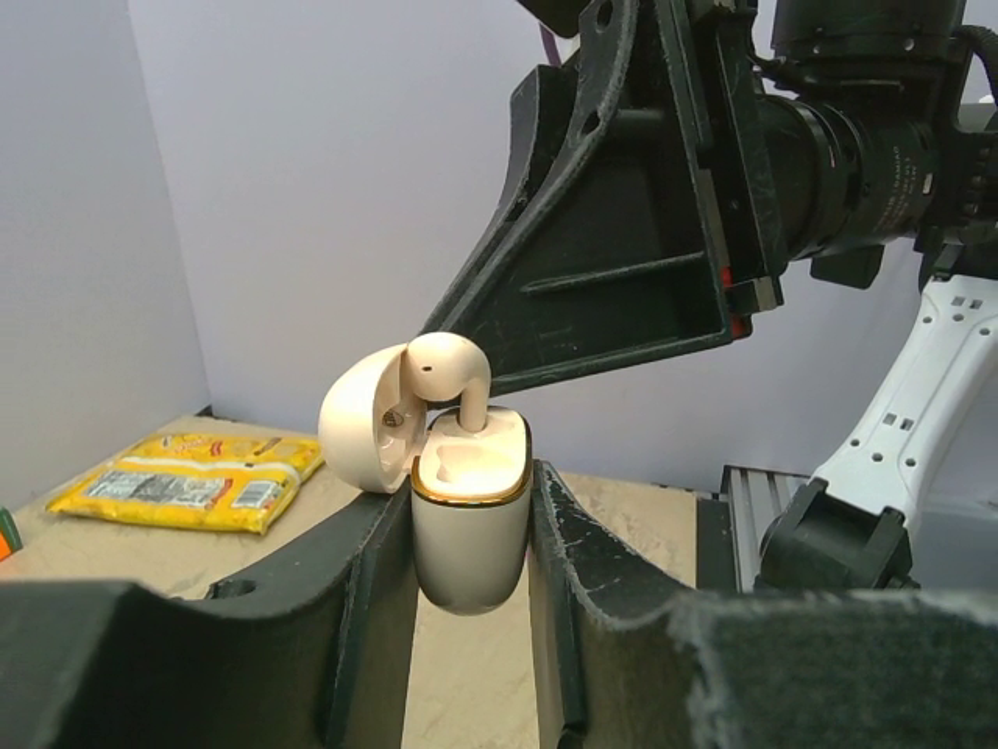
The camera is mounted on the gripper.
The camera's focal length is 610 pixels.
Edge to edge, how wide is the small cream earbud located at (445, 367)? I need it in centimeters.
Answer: About 2.1 centimeters.
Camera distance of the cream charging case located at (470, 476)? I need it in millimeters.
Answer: About 112 millimeters.
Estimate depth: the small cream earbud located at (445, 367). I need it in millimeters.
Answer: About 128 millimeters.
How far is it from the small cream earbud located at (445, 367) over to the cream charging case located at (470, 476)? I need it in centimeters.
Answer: About 2.7 centimeters.
